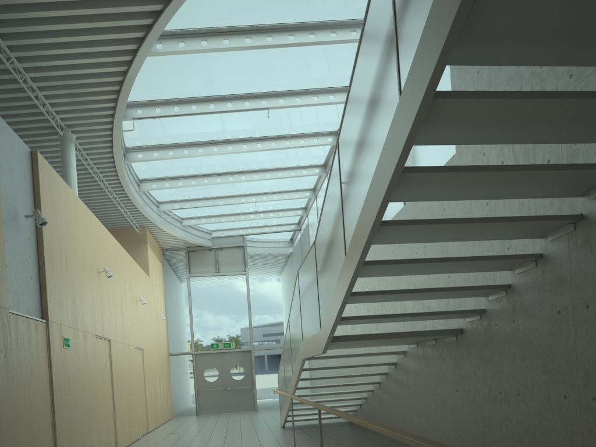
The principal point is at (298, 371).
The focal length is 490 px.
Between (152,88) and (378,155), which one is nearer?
(378,155)

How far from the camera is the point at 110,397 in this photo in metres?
8.70

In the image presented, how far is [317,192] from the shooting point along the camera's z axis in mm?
13504

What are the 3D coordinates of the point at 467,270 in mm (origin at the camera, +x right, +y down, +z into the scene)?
(1473, -876, 4309)

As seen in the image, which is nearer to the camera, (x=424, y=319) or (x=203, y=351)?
(x=424, y=319)

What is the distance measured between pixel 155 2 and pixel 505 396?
18.3ft

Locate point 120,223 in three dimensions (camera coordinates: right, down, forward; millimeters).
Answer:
(-4688, -3923, 13080)

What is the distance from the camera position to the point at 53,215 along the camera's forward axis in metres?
6.36

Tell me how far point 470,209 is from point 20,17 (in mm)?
5204

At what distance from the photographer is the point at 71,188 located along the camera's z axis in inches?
304

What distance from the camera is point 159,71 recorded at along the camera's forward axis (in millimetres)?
7424

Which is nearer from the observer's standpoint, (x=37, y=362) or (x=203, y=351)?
(x=37, y=362)

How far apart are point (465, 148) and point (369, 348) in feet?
15.1

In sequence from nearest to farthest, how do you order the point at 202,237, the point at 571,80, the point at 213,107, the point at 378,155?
the point at 378,155, the point at 571,80, the point at 213,107, the point at 202,237

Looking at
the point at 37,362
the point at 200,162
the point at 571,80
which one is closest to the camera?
the point at 571,80

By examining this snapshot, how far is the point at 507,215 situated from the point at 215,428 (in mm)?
8949

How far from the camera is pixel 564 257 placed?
371 centimetres

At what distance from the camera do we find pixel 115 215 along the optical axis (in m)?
12.4

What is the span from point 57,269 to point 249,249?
11071mm

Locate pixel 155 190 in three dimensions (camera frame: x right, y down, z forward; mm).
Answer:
(-3566, -4515, 12342)

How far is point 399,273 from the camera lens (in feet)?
13.8

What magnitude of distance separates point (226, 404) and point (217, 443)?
767 centimetres

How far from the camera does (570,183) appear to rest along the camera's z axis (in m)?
3.18
